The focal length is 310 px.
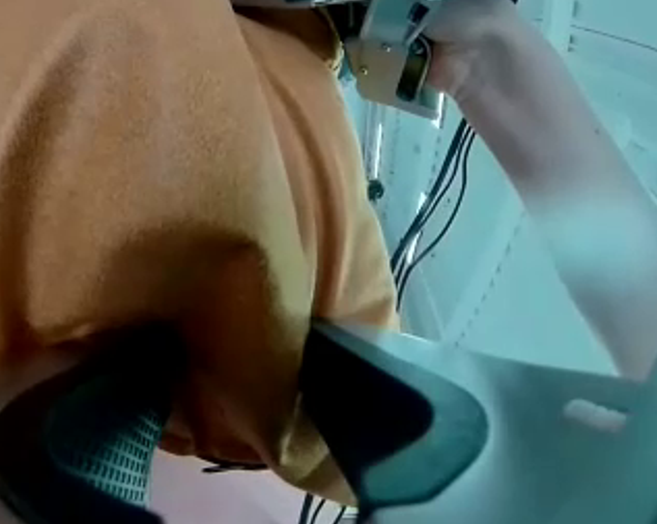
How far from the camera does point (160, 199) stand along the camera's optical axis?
0.202 ft

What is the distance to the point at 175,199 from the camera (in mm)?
63

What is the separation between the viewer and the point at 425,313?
4.992 m

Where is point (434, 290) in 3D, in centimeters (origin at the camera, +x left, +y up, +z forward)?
(-150.5, -43.8, 471.6)

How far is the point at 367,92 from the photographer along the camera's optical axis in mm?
189

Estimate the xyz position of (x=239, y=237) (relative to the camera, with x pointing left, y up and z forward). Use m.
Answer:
(0.021, 0.005, 0.072)

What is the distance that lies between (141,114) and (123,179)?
0.016m

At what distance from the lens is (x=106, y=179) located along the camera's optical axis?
0.054 m

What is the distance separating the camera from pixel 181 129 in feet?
0.201

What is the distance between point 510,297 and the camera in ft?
10.484

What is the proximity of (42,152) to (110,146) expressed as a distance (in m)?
0.016

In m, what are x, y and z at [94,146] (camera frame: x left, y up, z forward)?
(0.050, 0.023, 0.052)

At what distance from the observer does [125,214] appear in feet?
0.191

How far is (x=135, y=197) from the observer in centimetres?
5.9
